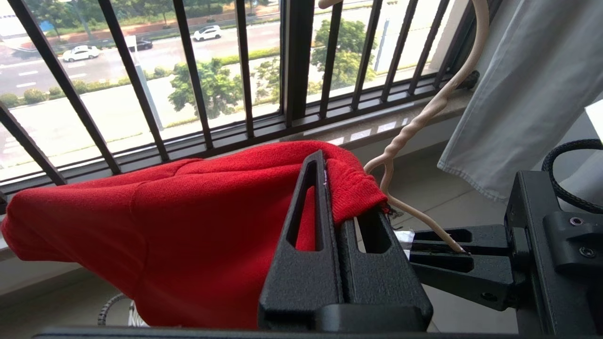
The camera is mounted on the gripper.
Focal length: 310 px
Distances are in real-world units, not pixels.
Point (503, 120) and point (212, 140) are 745 mm apart.
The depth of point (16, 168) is 738 mm.
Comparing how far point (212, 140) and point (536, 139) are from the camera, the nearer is point (536, 139).
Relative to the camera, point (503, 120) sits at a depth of 622 mm.
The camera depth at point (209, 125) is 920 mm.
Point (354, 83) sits 1061 mm from the camera.
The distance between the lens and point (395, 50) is 1028 mm.
